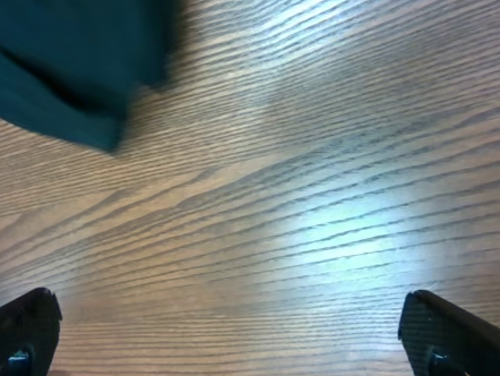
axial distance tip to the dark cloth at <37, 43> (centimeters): 16.8
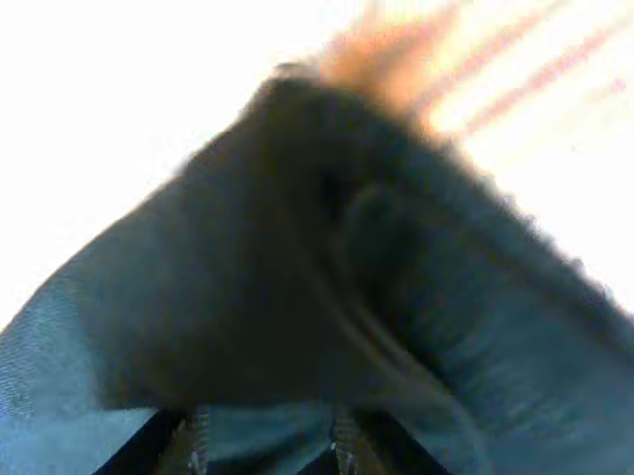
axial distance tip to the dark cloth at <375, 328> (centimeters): 0.8
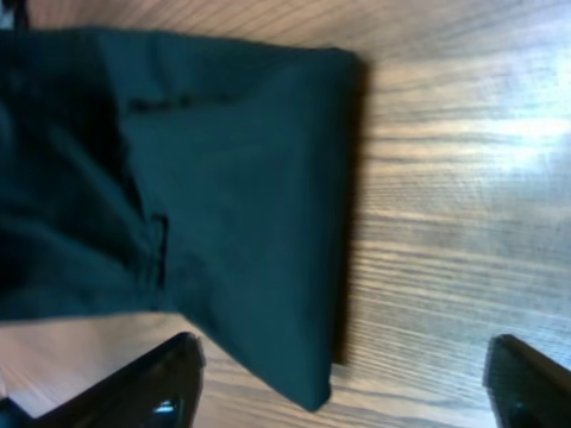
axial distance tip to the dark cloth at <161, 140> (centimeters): 18.3
